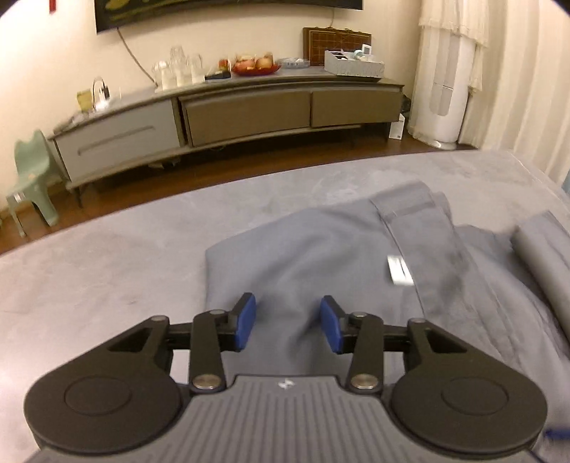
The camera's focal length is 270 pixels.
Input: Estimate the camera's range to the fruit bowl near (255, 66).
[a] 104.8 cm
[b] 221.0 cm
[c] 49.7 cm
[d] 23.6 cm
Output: a
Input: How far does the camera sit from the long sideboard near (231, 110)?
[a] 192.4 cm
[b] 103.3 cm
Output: b
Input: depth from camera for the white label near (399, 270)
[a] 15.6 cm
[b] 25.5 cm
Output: a
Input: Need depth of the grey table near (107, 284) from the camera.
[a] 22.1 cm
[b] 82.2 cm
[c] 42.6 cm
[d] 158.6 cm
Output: a
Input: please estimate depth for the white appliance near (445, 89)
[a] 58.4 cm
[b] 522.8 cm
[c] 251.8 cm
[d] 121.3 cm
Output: d
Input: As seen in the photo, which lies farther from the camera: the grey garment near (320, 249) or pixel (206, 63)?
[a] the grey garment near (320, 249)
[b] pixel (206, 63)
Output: b
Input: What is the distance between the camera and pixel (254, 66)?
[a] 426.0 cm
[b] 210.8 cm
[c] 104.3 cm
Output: c
